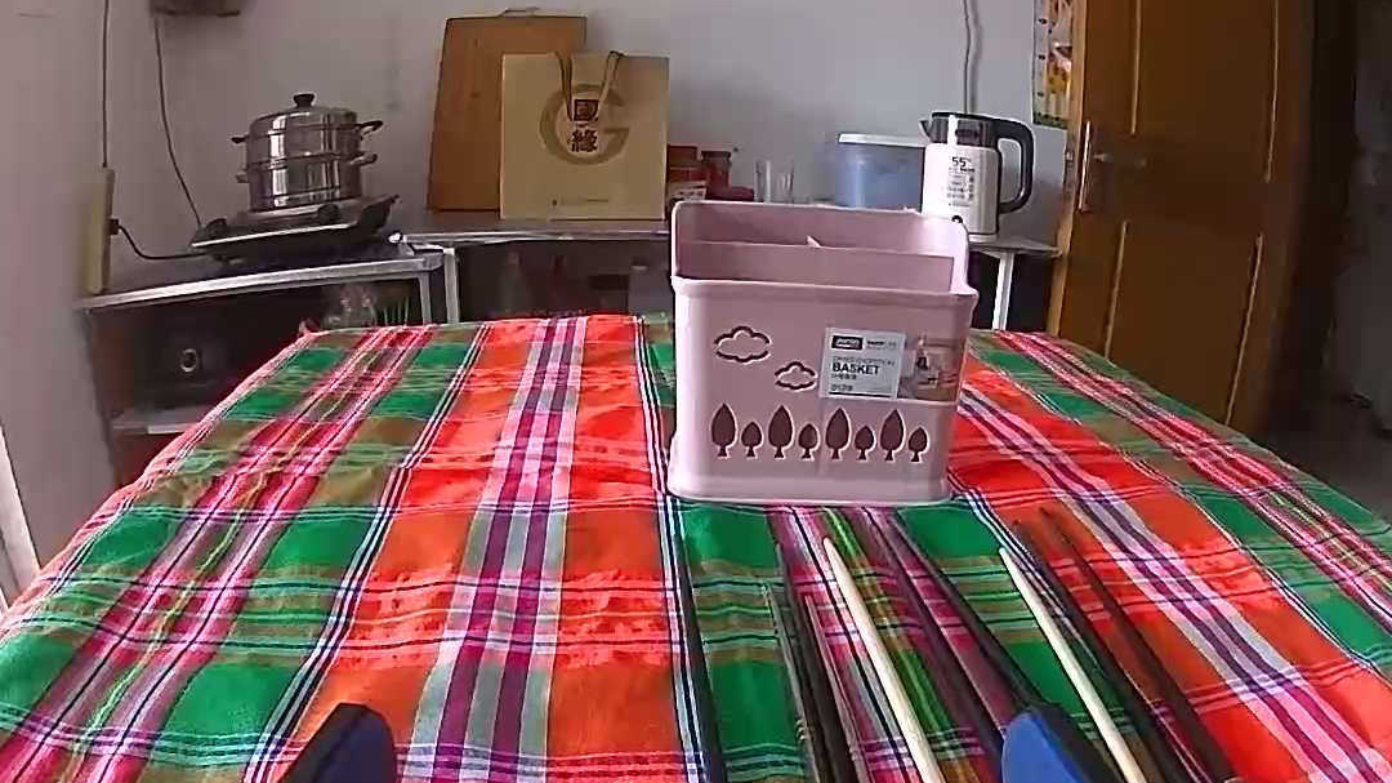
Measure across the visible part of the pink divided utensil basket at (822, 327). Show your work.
Actual span ≈ 13.8 cm
Opposite edges: (675, 351), (963, 357)
Span in pixels = sqrt((963 - 675)^2 + (357 - 351)^2) = 288 px
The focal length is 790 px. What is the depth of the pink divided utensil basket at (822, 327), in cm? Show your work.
Depth = focal length * actual span / span in pixels = 790 * 13.8 / 288 = 37.9 cm
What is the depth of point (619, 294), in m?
1.611
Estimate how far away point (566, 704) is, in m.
0.251
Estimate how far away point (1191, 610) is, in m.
0.302
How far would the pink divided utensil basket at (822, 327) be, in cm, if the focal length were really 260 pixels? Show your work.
Depth = focal length * actual span / span in pixels = 260 * 13.8 / 288 = 12.5 cm
